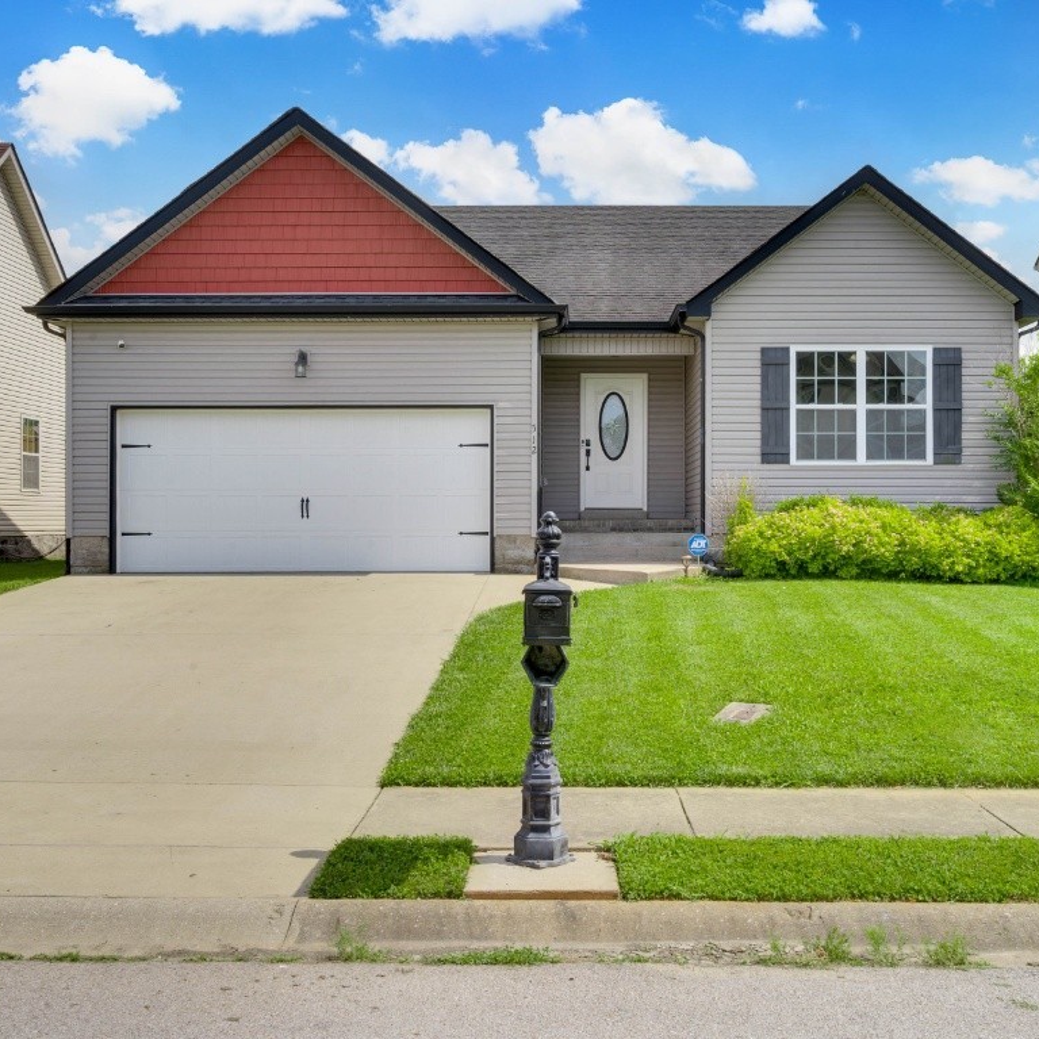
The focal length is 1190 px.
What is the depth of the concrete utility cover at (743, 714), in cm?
803.9
